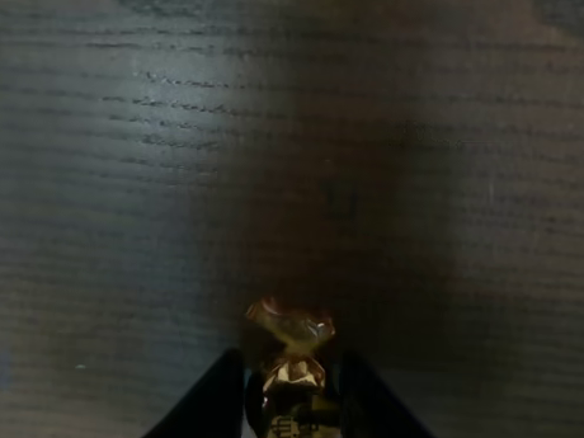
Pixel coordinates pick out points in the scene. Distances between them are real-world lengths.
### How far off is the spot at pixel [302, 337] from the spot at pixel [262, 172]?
It's about 3.7 centimetres.

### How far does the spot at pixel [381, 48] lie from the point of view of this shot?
Around 8.5 centimetres.

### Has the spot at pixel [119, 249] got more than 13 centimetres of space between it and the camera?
no

